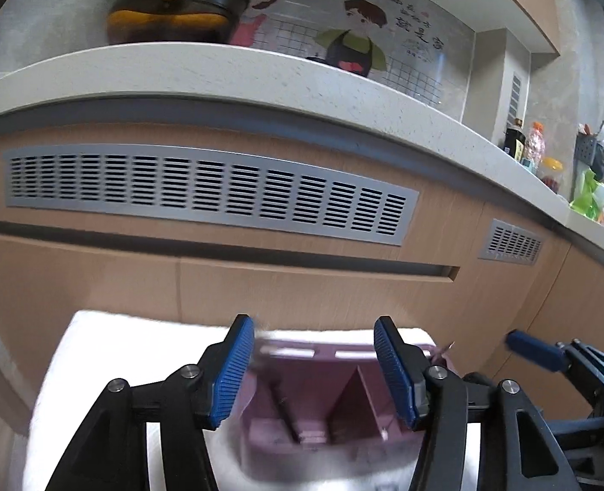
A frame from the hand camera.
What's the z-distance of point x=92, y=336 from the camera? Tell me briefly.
Depth: 24.1 cm.
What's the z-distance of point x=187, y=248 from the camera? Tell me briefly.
Depth: 29.9 cm.
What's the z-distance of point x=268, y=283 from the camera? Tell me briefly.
Depth: 33.2 cm.
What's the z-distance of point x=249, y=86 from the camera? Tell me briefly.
Depth: 20.9 cm.
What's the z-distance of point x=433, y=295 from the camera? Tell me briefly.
Depth: 41.5 cm.
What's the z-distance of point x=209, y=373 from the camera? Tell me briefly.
Depth: 8.1 cm.
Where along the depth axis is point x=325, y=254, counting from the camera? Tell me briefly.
Close to 32.9 cm.
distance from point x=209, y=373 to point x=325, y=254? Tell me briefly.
They're about 25.8 cm apart.
